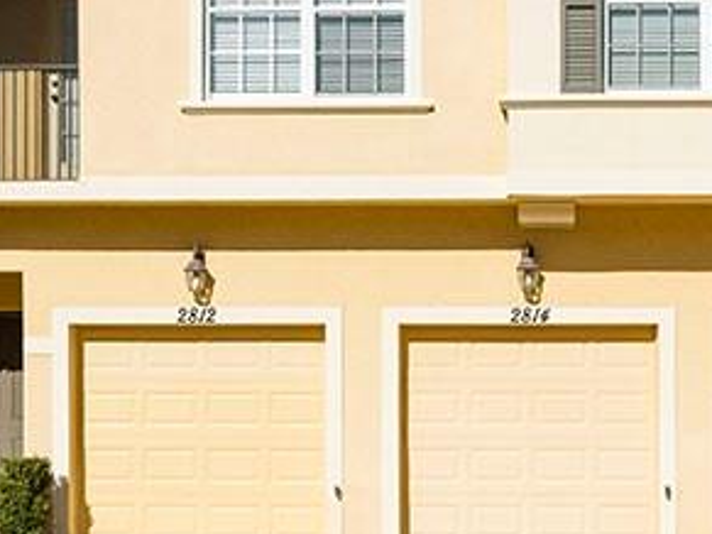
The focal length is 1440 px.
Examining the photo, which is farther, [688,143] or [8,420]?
[8,420]

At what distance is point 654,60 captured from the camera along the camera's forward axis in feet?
40.8

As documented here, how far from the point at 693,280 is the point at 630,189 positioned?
4.05 feet

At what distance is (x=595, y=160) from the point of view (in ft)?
40.6

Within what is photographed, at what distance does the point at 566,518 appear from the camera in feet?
43.7

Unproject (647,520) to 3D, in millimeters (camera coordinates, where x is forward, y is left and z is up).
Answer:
(13175, -2663, -2334)

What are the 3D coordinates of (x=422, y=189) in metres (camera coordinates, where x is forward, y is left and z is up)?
(12.95, -0.59, 0.69)

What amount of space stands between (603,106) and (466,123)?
1287 millimetres

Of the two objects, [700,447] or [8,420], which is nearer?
[700,447]

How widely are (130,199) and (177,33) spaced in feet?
5.10

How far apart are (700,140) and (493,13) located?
223 cm

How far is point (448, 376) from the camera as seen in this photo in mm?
13493

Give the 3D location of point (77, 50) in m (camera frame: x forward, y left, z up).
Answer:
(14.87, 2.72, 2.16)

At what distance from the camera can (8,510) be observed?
44.5ft

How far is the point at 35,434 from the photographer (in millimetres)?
14102

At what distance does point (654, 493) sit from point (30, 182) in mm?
6374

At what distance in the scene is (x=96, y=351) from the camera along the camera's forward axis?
14.1 meters

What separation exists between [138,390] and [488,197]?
3.79 m

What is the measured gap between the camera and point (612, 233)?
13.0 metres

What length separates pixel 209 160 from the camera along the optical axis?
13334 mm

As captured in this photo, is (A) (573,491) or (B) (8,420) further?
(B) (8,420)
